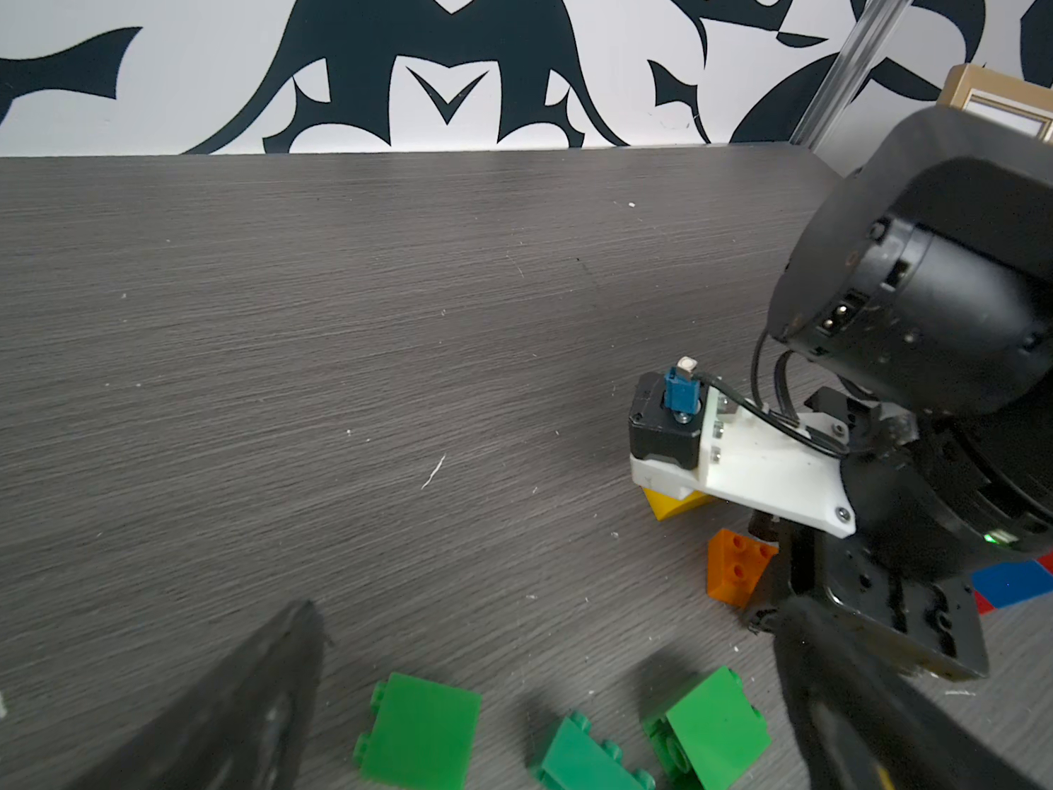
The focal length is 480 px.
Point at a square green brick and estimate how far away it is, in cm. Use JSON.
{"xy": [412, 753], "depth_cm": 17.9}
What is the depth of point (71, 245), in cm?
33.2
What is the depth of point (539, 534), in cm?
27.5
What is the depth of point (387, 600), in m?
0.24
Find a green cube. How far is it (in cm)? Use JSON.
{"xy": [709, 735], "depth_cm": 20.4}
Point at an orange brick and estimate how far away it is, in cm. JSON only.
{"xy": [737, 556], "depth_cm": 27.3}
